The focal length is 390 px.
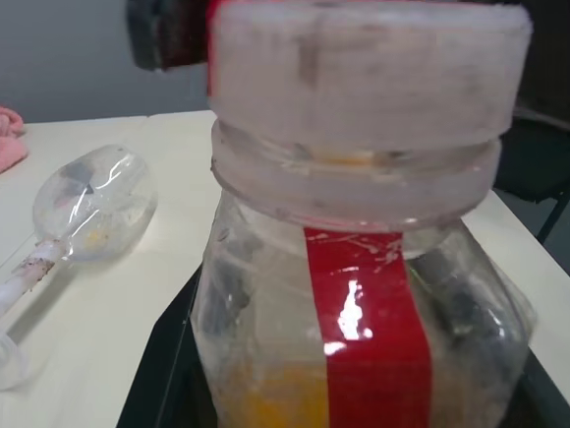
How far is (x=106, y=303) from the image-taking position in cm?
26.7

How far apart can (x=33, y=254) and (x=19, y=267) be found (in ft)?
0.042

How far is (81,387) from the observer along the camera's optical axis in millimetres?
213

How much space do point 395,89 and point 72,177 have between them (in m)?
0.296

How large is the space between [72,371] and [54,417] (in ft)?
0.091

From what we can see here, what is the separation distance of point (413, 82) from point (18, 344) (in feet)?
0.920

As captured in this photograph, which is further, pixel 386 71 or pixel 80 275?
pixel 80 275

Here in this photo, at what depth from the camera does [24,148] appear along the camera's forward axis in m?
0.525

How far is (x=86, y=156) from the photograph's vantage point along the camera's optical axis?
1.039 feet

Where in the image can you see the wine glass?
(73, 217)

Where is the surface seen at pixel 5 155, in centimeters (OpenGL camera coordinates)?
(-36.6, 7.6, -50.5)

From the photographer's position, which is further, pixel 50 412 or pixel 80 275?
pixel 80 275

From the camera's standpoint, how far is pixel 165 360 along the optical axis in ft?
0.202

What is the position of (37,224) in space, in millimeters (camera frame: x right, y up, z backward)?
(-176, -8, -276)

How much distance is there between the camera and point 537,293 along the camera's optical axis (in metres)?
0.246

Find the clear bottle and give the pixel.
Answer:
(363, 326)

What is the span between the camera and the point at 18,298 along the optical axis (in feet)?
0.763

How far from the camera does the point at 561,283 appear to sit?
0.828ft

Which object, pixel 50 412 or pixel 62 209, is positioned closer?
pixel 50 412
